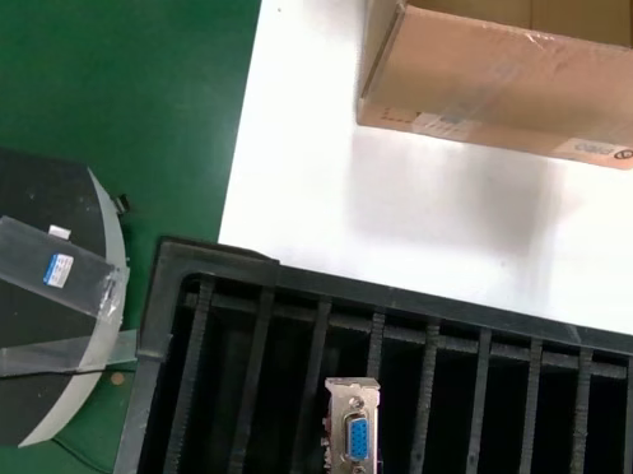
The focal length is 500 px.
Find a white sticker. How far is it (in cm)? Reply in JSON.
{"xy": [59, 268], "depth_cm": 86.6}
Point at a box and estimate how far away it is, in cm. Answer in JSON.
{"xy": [566, 79], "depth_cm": 39.3}
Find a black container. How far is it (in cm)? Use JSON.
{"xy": [566, 446], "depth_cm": 36.2}
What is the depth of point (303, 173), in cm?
48.1
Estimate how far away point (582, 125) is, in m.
0.46
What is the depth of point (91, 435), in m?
1.06
